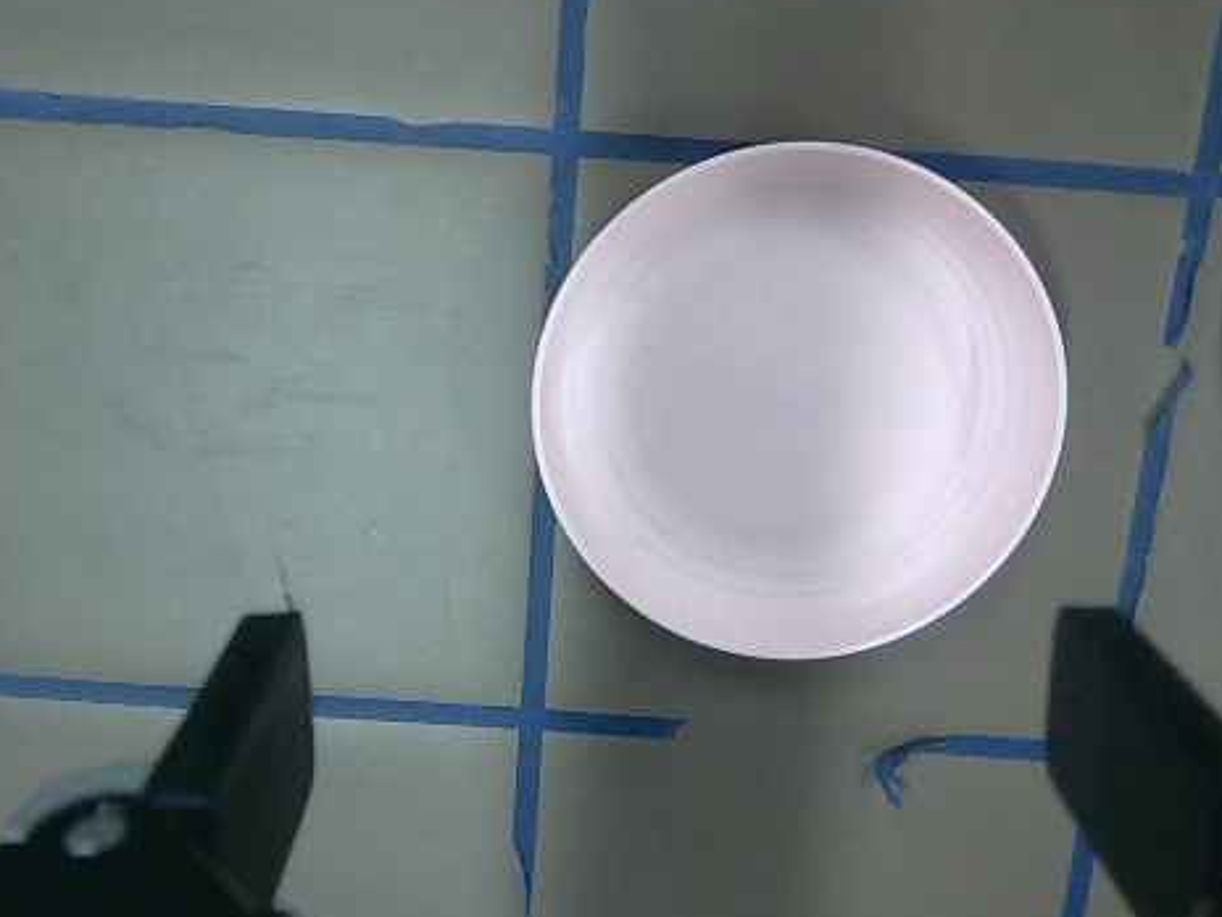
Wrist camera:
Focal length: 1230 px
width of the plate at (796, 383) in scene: 7.6 in
